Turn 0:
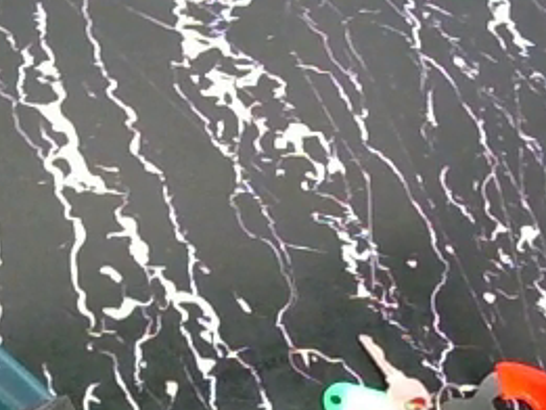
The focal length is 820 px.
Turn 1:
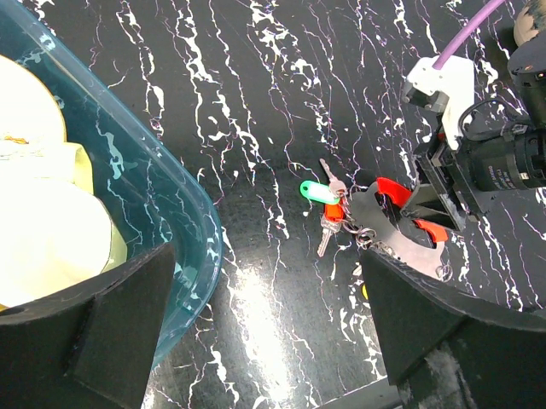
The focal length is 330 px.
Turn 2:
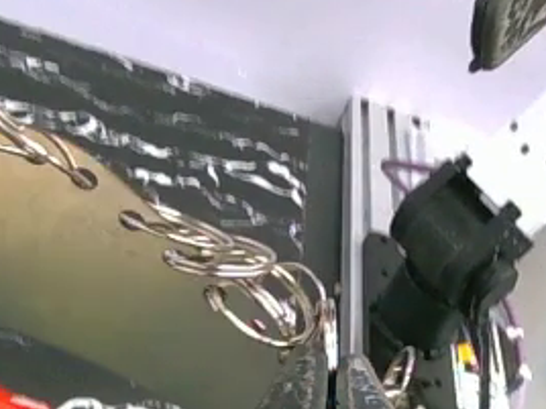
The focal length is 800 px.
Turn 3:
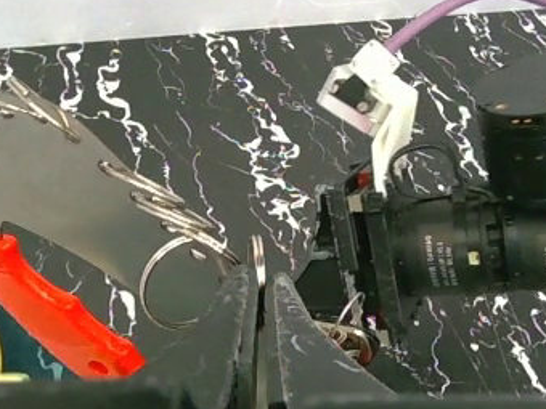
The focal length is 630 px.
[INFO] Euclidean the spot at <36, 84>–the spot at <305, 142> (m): 0.277
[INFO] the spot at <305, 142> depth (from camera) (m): 0.625
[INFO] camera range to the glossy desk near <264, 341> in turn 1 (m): 0.338
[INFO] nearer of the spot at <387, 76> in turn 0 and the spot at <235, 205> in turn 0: spot at <235, 205> in turn 0
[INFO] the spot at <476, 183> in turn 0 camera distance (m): 0.503
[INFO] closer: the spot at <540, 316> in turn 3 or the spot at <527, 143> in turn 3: spot at <527, 143> in turn 3
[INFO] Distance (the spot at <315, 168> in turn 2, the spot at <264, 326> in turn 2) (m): 0.213
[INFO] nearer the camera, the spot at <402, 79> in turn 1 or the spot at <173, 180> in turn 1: spot at <173, 180> in turn 1
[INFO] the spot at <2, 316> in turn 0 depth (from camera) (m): 0.398
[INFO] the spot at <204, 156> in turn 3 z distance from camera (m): 0.593
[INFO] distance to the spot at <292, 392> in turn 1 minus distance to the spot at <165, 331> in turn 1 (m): 0.094
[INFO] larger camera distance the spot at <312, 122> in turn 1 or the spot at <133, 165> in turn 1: spot at <312, 122> in turn 1
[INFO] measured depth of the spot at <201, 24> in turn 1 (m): 0.403
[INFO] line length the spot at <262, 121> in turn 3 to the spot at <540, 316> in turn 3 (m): 0.317
